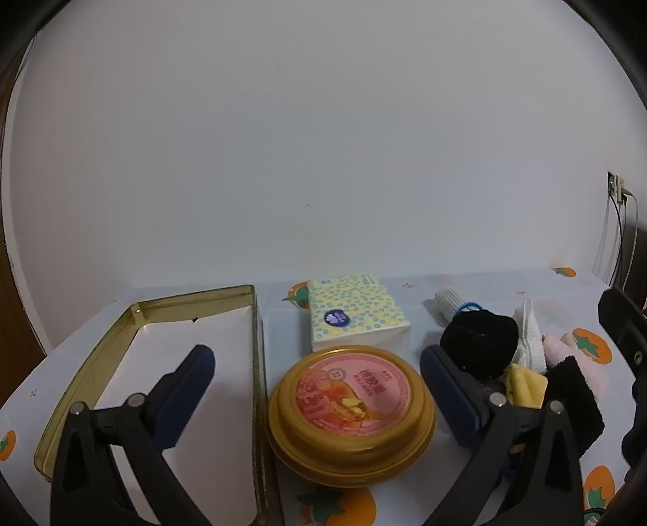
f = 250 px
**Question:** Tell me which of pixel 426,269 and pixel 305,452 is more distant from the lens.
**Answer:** Pixel 426,269

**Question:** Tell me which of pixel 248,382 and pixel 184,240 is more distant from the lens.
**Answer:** Pixel 184,240

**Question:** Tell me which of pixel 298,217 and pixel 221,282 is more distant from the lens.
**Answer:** Pixel 221,282

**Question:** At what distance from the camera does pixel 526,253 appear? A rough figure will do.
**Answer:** Around 378 millimetres

